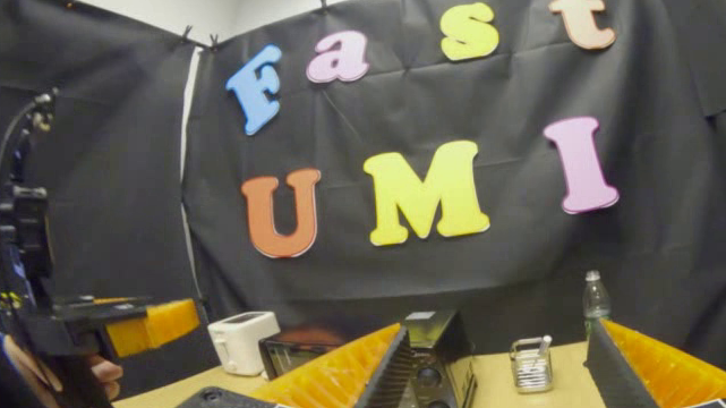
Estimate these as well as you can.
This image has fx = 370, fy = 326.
camera distance: the spot at pixel [368, 380] less than the spot at pixel [330, 231]?
Answer:
Yes
From this vantage point, how far off is the spot at pixel [225, 280], in inches? No need to be exact. Just the number.
Answer:
50
Please report the distance between the lens and the spot at pixel [503, 128]. I need it in inches. No need to be exact. Just the number.
Answer:
39
Looking at this photo, what's the depth of the spot at pixel [188, 137], in inches? No need to be exact. Just the number.
Answer:
56
What depth does the camera see the spot at pixel [357, 355] at, in inches? No need to be exact. Just the number.
Answer:
5
What depth would a depth sensor at the camera report for the spot at pixel [523, 145], in inches? No need to be exact. Just the number.
Answer:
37
